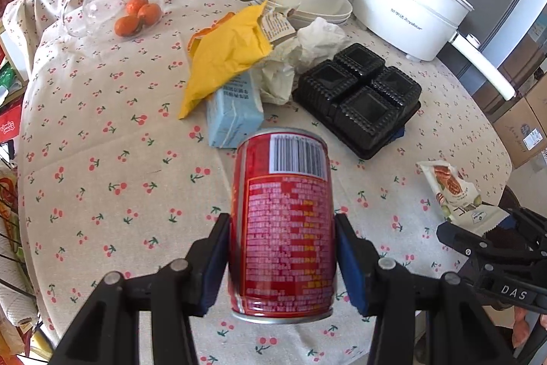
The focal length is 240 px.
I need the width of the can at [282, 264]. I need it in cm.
Roughly 4.5 centimeters.
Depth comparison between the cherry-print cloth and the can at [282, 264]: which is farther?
The cherry-print cloth is further.
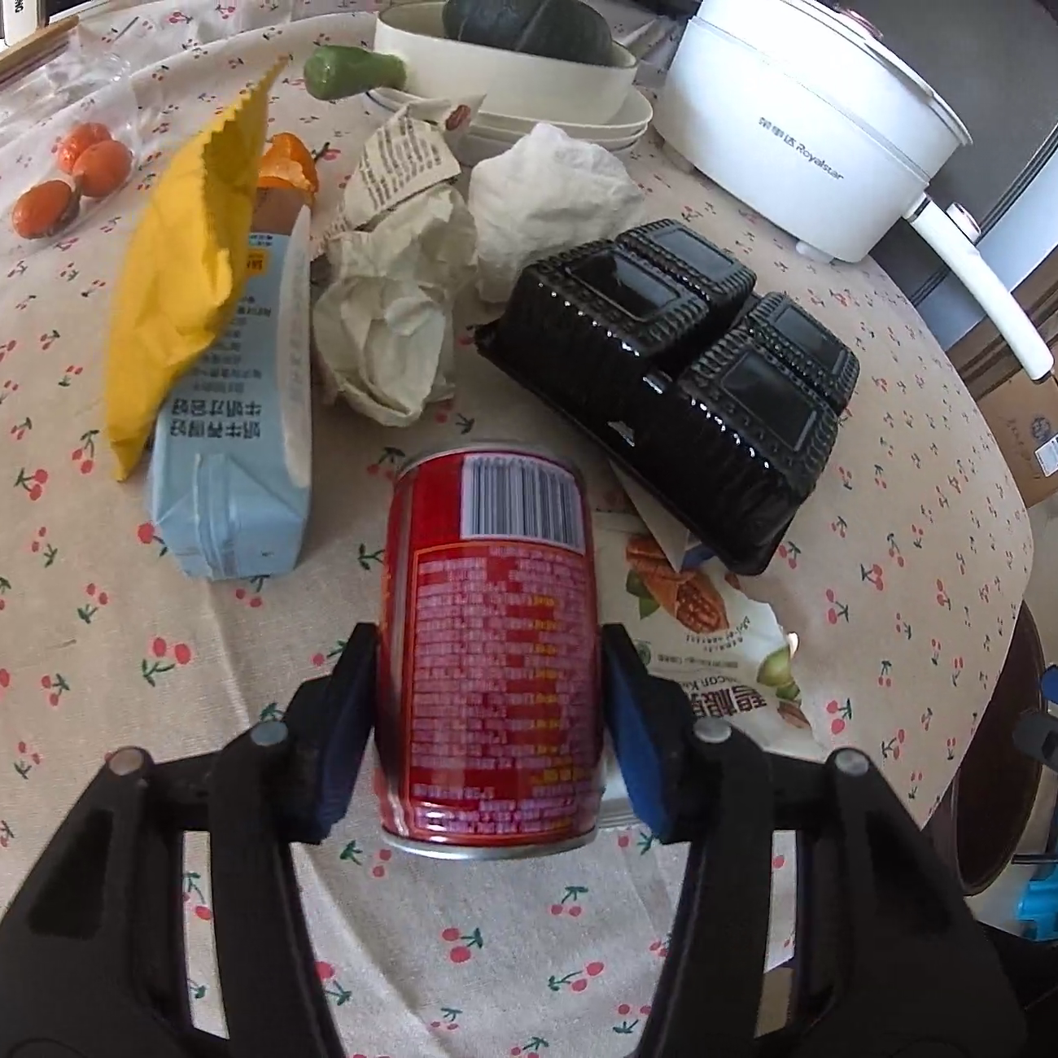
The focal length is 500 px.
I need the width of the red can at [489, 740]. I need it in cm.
Roughly 4.4 centimeters.
